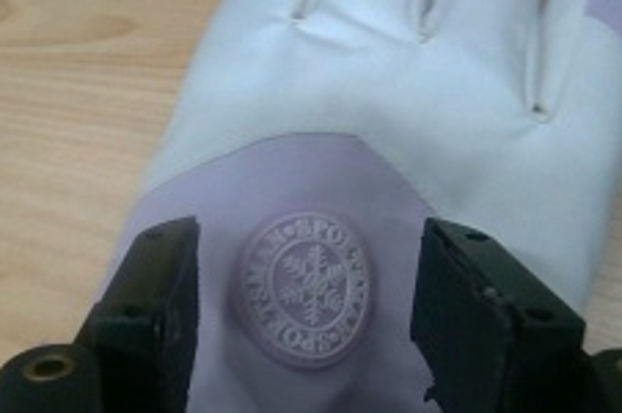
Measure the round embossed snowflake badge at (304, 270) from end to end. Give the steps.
Real size ≈ 2.5 cm
Endpoints: (304, 213), (304, 364)
Size in the image = 364 − 213 = 151 px
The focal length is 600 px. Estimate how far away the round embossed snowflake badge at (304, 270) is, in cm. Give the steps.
Distance = focal length × real size ÷ size in the image = 600 × 2.5 ÷ 151 = 9.9 cm
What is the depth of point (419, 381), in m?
0.10
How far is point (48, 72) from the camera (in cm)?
20.1
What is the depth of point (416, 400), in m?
0.09
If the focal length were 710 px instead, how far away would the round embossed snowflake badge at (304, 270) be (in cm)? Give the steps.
Distance = focal length × real size ÷ size in the image = 710 × 2.5 ÷ 151 = 11.8 cm
